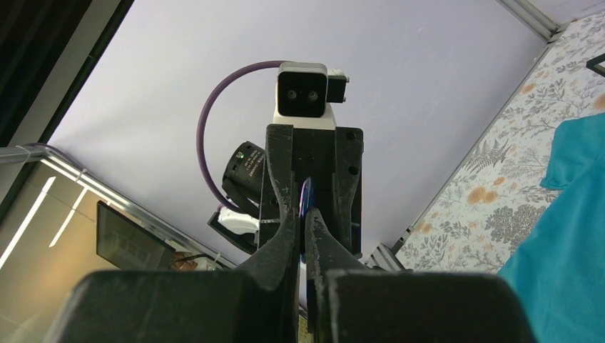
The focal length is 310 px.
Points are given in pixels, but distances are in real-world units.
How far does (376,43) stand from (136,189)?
0.766 m

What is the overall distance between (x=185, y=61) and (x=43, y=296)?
9.312 feet

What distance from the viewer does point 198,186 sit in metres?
0.862

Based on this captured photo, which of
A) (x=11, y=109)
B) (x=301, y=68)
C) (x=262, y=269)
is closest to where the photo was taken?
(x=262, y=269)

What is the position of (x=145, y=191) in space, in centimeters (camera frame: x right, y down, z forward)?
(-44.8, 4.7, 85.8)

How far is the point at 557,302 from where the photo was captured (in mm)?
391

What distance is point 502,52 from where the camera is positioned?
0.827 meters

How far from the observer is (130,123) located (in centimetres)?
82.6

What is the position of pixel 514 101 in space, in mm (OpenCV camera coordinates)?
(503, -178, 734)

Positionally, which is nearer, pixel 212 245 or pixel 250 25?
pixel 250 25

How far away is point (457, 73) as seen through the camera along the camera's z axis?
2.732 feet

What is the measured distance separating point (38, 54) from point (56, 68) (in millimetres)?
158

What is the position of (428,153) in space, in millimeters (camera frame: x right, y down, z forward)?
(347, -60, 869)

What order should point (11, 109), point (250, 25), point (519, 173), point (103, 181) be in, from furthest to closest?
point (11, 109) > point (103, 181) > point (250, 25) > point (519, 173)

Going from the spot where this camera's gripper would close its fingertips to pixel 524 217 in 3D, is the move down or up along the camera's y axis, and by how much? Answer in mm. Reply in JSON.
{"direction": "down", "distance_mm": 53}

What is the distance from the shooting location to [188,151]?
844mm

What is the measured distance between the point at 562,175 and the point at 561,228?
0.327 feet

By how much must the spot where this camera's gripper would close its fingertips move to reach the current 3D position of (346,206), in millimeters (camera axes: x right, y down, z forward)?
(26, 1, 43)

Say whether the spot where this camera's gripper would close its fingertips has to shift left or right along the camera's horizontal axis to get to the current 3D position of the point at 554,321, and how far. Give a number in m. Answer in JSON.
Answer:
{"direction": "right", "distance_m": 0.312}

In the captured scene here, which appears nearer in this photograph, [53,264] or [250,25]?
[250,25]

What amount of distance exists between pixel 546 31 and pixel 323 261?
104.4 cm

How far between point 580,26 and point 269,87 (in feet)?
2.411

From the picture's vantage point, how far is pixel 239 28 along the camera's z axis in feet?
2.604

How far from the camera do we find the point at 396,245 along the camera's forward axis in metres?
0.865

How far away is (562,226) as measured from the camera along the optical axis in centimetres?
43.8

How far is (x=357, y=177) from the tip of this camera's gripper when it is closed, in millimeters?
81
